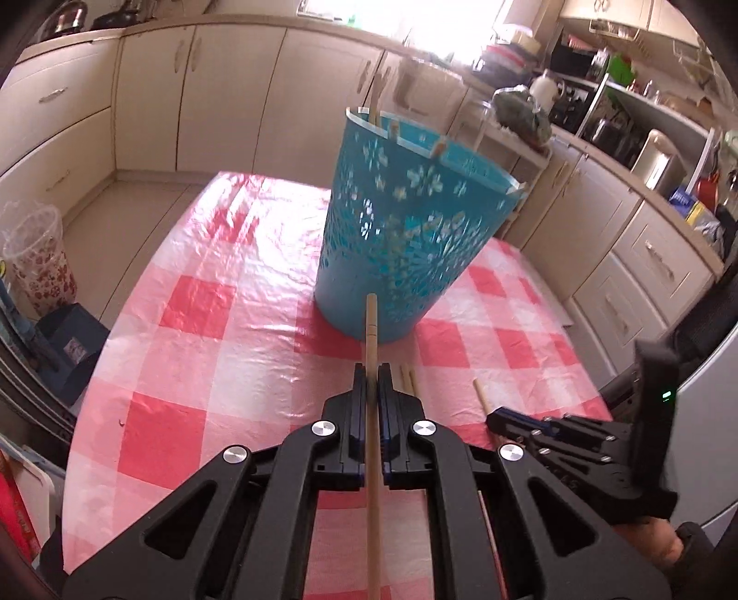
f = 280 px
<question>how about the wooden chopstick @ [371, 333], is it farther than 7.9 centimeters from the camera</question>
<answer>yes</answer>
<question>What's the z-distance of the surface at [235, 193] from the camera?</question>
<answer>31.0 centimeters</answer>
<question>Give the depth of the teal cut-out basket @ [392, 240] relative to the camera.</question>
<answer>15.8 centimeters</answer>
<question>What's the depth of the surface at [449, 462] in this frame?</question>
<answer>6.2 centimeters</answer>
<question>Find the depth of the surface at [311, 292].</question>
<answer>25.0 centimeters</answer>
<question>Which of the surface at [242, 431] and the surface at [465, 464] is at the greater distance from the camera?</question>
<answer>the surface at [242, 431]</answer>
